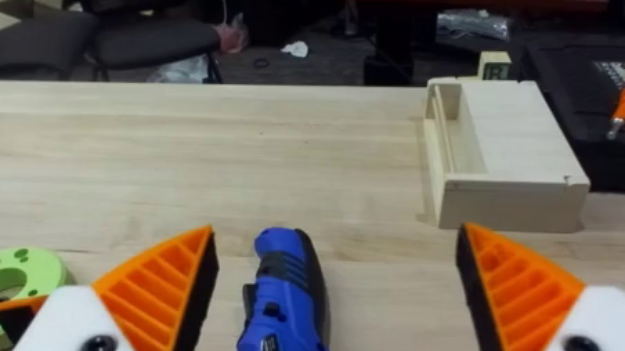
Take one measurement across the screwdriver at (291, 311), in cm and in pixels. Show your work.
True size ≈ 5.3 cm
Endpoints: (245, 311), (327, 311)
Size in the image = 327 - 245 = 82 px
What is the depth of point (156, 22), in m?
2.174
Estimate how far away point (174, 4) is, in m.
2.331
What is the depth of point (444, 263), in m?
0.399
